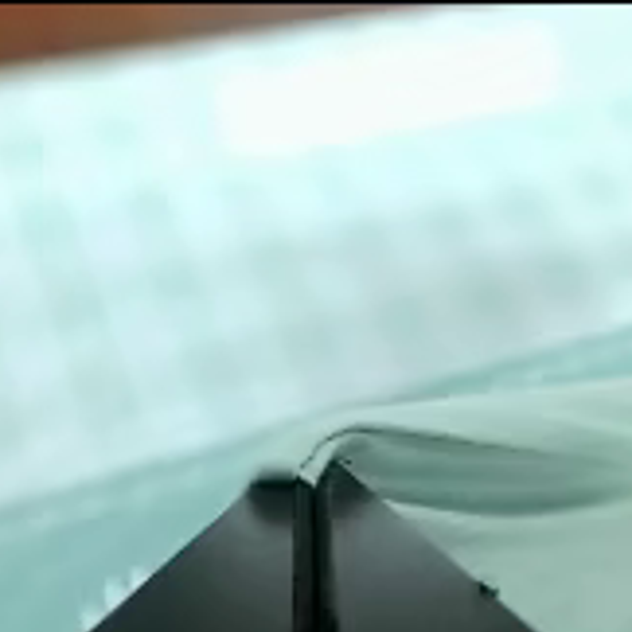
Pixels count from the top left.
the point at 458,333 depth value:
73.4 centimeters
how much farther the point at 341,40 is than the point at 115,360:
19.6 centimeters
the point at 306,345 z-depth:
70.1 centimeters
